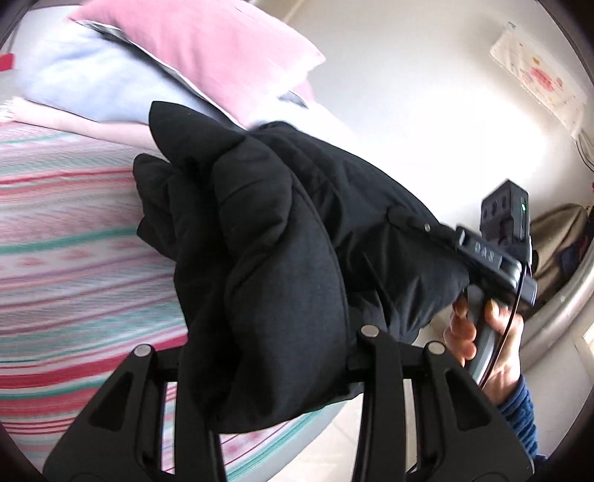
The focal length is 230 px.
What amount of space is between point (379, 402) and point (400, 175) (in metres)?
1.570

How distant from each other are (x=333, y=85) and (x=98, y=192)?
174.6 centimetres

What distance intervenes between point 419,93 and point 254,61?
1.357m

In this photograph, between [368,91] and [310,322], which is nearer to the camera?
[310,322]

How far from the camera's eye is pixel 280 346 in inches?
2.55

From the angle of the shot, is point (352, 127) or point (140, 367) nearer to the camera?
point (140, 367)

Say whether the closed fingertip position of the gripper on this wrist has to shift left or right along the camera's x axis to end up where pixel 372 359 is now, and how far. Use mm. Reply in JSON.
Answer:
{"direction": "right", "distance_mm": 30}

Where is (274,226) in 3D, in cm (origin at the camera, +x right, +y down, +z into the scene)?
(-0.5, -0.3, 7.9)

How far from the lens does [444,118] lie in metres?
1.063

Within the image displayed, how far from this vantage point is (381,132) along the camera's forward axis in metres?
1.360

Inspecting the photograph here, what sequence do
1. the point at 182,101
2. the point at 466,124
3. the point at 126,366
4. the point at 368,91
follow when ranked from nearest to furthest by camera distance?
the point at 126,366, the point at 182,101, the point at 466,124, the point at 368,91

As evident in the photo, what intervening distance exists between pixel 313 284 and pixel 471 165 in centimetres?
156.3

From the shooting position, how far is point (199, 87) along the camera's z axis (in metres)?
0.312

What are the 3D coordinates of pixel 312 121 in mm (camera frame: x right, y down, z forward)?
(54, -262, 475)

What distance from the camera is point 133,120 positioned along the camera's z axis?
326mm

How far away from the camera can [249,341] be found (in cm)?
6.6

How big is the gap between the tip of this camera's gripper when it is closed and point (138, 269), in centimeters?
19.0

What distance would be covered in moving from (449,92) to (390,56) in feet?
1.601

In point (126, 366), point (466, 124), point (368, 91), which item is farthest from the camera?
point (368, 91)

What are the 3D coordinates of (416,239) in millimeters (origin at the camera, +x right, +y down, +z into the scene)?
(95, 3, 151)

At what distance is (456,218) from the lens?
1.186 m

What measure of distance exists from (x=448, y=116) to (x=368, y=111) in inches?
22.55

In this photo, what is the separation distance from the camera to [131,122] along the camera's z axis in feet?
1.079

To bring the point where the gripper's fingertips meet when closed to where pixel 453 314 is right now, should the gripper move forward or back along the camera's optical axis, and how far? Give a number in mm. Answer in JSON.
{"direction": "forward", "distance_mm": 37}

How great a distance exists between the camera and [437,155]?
1173 millimetres

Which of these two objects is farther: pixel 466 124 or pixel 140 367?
pixel 466 124

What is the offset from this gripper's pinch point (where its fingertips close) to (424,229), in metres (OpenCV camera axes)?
(0.103, -0.039, 0.020)
